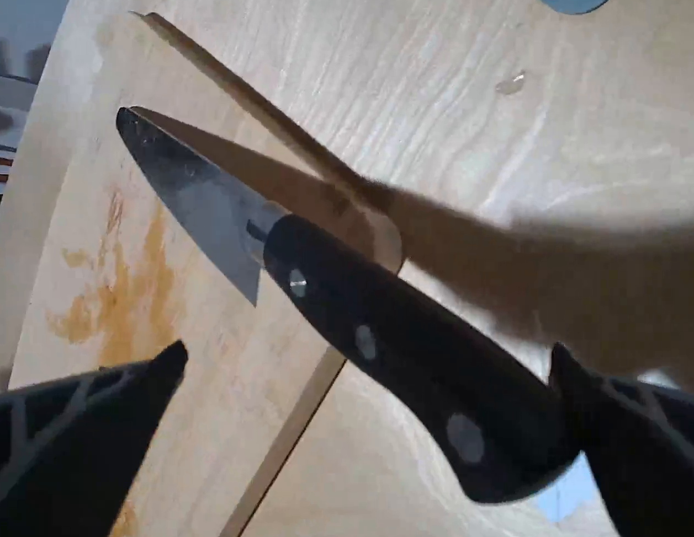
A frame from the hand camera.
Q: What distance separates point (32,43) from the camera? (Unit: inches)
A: 55.7in.
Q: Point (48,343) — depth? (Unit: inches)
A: 14.7in.
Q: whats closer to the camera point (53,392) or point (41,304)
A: Point (53,392).
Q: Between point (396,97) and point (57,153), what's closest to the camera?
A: Point (396,97).
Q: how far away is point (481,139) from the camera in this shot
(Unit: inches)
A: 6.9in.
